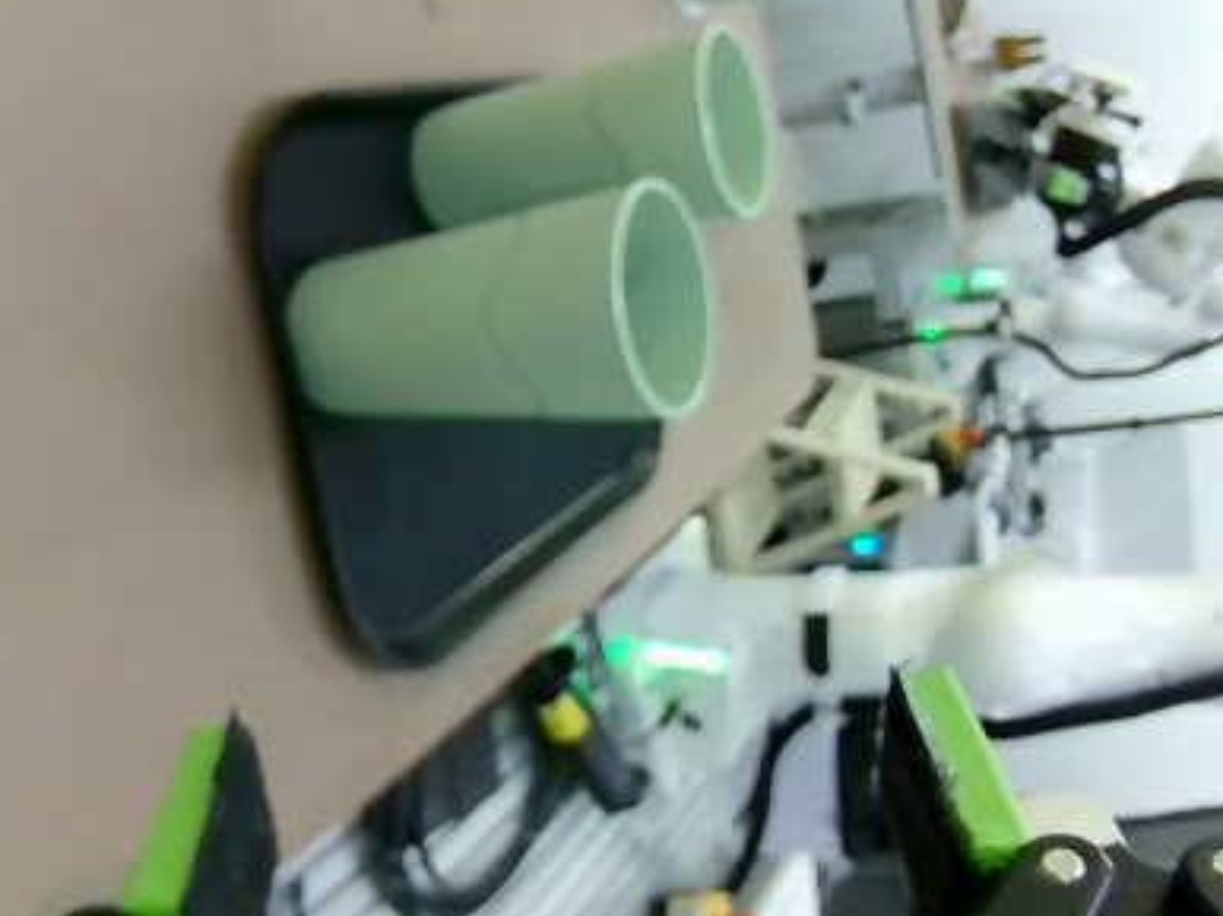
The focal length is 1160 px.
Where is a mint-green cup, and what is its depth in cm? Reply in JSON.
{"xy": [552, 312], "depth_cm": 39.4}
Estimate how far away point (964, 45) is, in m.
2.175
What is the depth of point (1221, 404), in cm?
250.8
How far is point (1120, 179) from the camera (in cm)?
99.2
